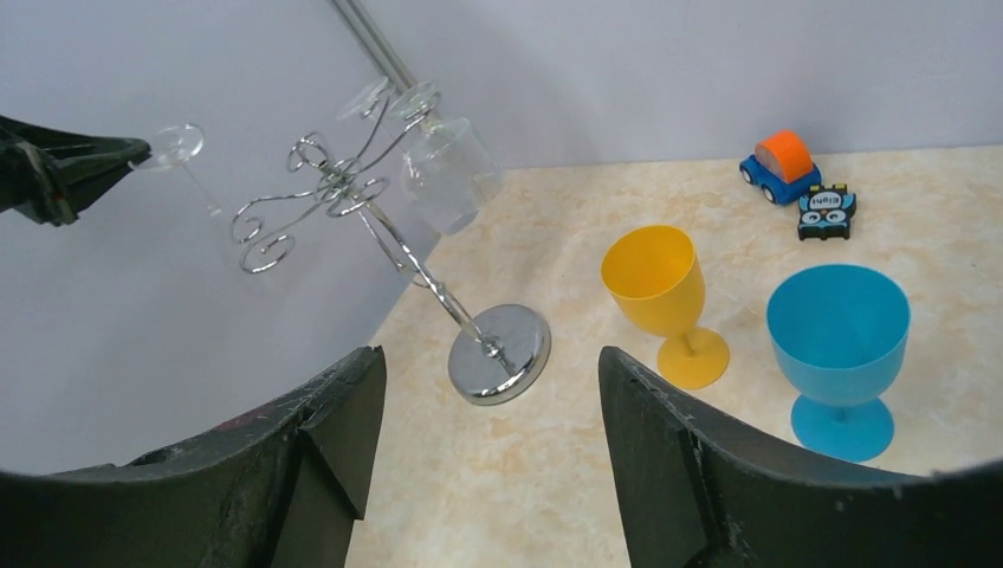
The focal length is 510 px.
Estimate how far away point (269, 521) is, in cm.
7.4
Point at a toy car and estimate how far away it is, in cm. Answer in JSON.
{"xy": [778, 168], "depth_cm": 58.5}
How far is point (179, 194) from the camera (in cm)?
66.9
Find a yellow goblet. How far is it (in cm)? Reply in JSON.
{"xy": [653, 278], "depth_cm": 48.4}
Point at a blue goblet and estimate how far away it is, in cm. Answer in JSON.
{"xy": [838, 308], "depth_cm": 37.1}
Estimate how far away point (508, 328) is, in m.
0.686
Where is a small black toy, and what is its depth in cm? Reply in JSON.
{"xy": [827, 207], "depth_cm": 55.9}
